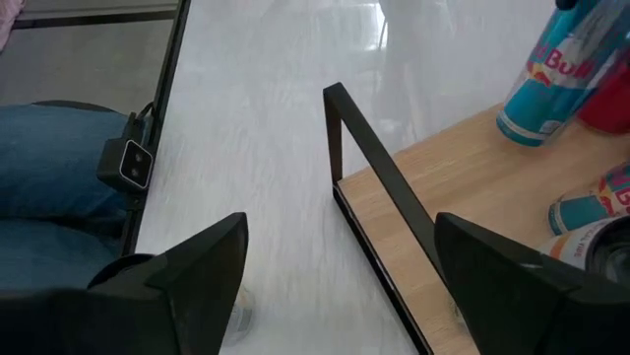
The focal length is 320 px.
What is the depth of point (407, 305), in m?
0.251
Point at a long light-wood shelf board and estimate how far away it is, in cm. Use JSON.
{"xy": [482, 177], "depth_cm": 28.6}
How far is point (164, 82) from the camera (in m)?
0.431
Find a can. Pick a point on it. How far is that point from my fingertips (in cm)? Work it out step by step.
Where the fingertips would meet: pixel (344, 232), depth ≈ 10.9 cm
Can: pixel (572, 58), depth ≈ 21.6 cm
Ahead = object depth - fingertip depth = 21.6 - 10.9 = 10.7 cm
Right of the fingertips ≈ 16.5 cm
Down from the fingertips ≈ -9.9 cm
Straight-line distance = √(ahead² + right² + down²) = √(10.7² + 16.5² + (-9.9)²) = 22.0 cm
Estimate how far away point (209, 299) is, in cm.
7.6
